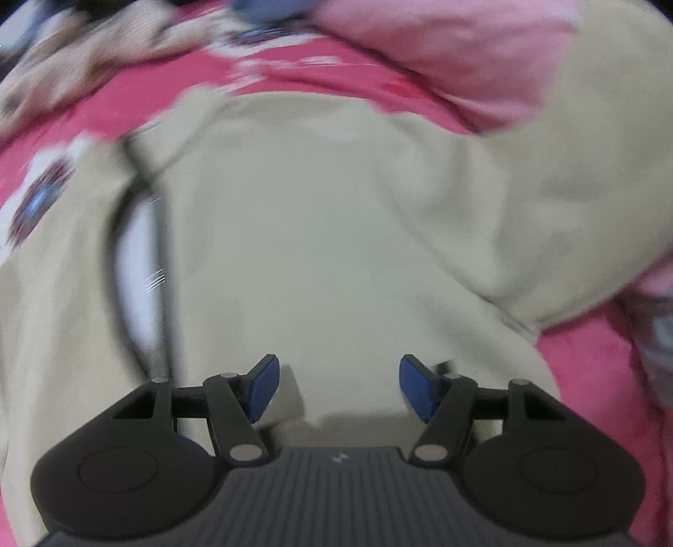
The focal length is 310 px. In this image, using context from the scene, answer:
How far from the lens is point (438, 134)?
0.18 metres

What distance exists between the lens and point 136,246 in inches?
6.79

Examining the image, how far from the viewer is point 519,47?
153 millimetres

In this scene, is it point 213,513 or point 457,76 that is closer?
point 213,513

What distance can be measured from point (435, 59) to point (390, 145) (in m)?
0.13

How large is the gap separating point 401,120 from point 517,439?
198 millimetres

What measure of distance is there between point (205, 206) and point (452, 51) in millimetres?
235

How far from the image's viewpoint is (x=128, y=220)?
18.1 centimetres

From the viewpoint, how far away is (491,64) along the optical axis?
0.18m

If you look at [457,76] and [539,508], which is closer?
[539,508]

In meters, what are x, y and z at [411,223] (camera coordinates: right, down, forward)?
(0.039, -0.034, 0.167)

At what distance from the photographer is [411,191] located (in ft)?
0.56

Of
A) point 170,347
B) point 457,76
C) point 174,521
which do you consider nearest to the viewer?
point 174,521

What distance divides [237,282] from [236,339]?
29mm

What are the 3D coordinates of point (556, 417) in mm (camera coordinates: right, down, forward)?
(60, 36, 65)

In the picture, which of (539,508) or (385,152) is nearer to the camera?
(539,508)

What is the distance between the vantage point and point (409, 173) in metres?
0.17

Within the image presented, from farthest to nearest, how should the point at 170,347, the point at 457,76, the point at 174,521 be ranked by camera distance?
the point at 457,76, the point at 170,347, the point at 174,521

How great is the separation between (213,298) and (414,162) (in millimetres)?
139

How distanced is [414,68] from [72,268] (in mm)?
348

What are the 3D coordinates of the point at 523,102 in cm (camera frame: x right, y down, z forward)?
(14.6, -14.5, 18.4)

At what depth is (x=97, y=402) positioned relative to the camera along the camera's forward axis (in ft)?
0.44

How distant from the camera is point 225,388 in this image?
0.09 m
